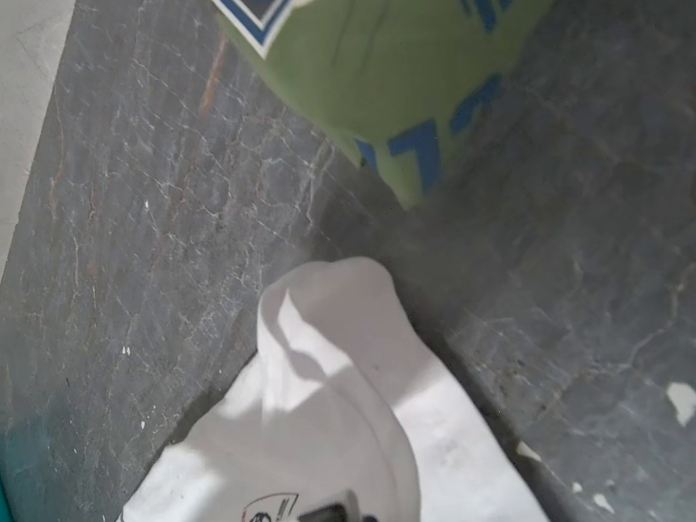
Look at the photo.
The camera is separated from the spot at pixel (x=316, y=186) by nineteen centimetres.
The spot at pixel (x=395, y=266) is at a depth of seventeen centimetres.
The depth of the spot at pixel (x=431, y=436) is fifteen centimetres.
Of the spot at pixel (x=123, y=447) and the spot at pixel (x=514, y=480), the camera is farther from the spot at pixel (x=123, y=447).
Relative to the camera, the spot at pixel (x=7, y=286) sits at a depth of forty-nine centimetres.
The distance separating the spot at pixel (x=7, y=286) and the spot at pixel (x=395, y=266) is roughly fifty-two centimetres.
